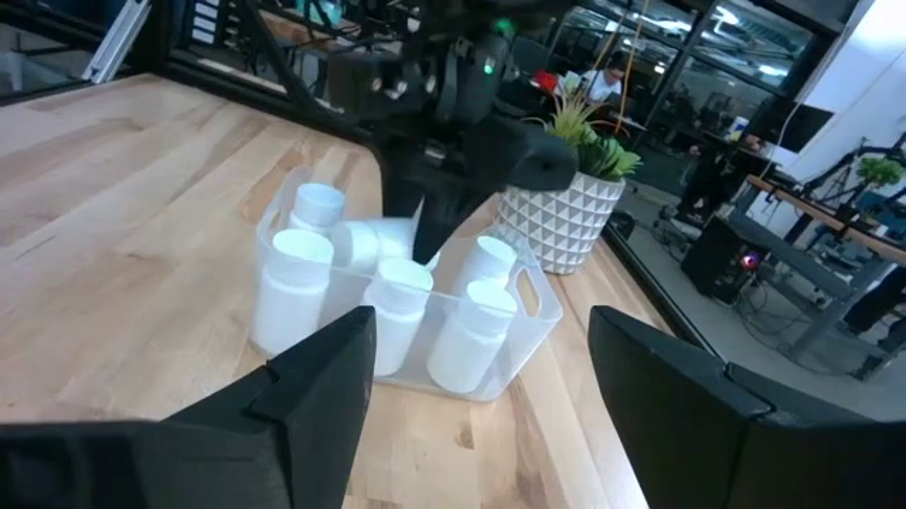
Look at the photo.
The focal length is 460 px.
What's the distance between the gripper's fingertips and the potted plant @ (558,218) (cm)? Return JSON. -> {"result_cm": 43.0}
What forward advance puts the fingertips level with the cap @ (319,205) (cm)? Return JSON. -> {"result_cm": 22.3}
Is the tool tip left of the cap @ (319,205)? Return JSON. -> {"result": false}
